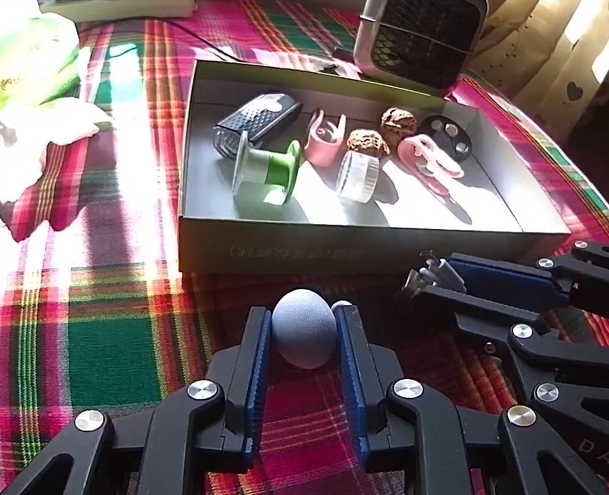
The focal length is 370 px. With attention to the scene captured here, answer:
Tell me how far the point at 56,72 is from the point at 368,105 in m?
0.232

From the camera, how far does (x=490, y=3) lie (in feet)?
1.568

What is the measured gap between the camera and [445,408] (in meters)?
0.072

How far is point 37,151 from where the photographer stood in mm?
159

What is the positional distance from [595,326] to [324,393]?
0.703 feet

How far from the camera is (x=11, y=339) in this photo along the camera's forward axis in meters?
0.117

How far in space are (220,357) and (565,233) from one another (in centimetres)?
22.3

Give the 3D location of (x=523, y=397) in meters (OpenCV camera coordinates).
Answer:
(0.065, 0.046, 0.091)

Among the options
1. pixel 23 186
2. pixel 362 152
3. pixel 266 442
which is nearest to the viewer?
pixel 266 442

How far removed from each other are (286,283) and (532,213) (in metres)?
0.192

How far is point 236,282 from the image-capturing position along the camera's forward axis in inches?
6.48

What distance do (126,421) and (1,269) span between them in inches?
4.80

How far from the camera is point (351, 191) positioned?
0.664 feet

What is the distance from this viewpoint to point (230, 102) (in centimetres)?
24.5

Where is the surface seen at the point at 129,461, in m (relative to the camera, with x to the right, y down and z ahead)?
(-0.037, 0.047, 0.065)

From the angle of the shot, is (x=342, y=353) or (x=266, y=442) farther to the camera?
(x=266, y=442)

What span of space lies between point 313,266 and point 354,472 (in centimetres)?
9.1

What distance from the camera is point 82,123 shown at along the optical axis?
19.1 centimetres

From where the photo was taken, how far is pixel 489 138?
0.277 m

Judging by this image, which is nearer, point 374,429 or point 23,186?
point 374,429

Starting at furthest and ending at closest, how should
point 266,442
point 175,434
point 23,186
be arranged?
point 23,186, point 266,442, point 175,434

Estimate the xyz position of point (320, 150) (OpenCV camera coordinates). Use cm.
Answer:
(1.0, -5.9, 22.1)

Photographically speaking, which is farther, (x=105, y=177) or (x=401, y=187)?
(x=401, y=187)
